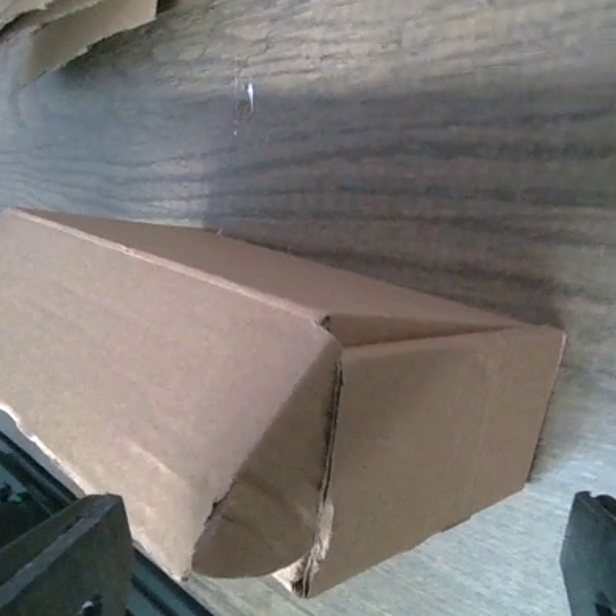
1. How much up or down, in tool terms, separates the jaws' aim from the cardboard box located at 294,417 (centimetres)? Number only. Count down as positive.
-0.8
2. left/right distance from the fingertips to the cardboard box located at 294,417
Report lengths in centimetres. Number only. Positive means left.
+0.9
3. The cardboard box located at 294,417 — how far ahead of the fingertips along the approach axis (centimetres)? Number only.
1.8
